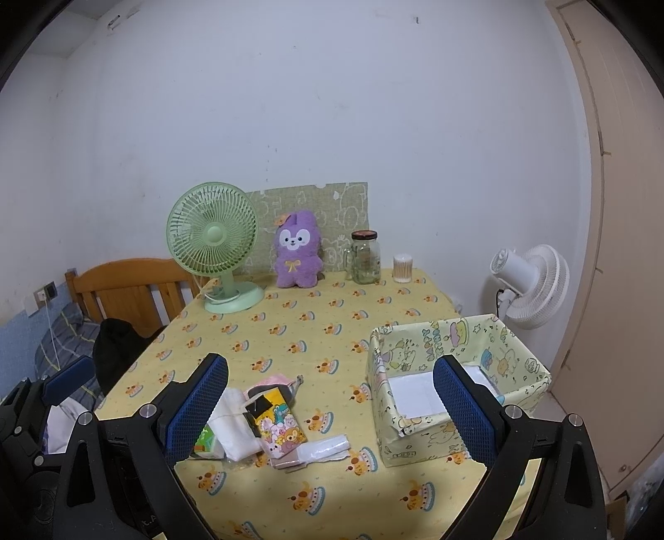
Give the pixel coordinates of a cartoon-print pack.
(278, 423)

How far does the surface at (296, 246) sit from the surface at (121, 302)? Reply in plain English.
I get 868 mm.

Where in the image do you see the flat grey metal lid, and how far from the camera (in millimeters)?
I can't see the flat grey metal lid here.

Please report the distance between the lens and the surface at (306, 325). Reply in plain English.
Roughly 542 mm from the viewpoint.

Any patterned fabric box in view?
Yes

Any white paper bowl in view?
No

